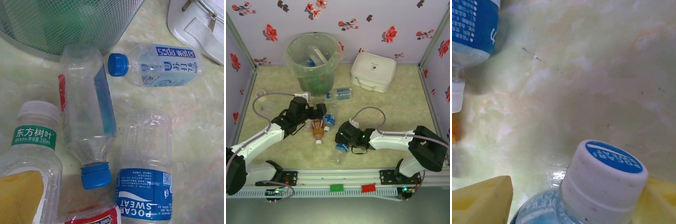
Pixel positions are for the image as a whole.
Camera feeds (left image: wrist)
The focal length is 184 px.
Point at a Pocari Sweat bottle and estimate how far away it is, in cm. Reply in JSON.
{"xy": [145, 168], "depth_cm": 19.3}
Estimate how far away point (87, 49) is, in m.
0.226
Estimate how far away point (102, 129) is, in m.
0.197
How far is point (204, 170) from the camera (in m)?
0.297
